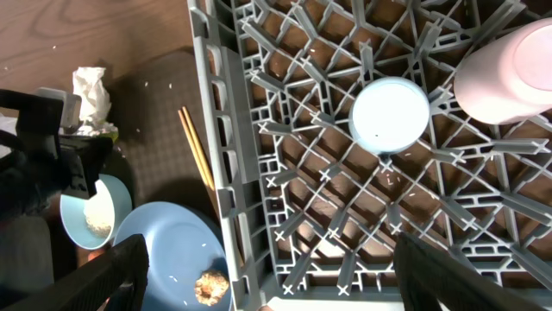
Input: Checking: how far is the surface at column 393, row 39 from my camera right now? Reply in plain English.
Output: Its depth is about 29.2 cm.
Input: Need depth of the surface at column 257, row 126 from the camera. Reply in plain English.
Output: Maybe 36.4 cm.
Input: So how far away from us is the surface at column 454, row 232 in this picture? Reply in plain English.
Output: Maybe 28.8 cm.
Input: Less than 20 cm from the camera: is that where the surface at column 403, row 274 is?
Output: Yes
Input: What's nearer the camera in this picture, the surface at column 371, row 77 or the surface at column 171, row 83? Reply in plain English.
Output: The surface at column 371, row 77, it seems.
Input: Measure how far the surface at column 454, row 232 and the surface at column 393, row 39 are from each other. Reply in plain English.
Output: About 21.1 cm apart.
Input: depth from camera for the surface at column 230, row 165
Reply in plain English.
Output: Depth: 30.9 cm.
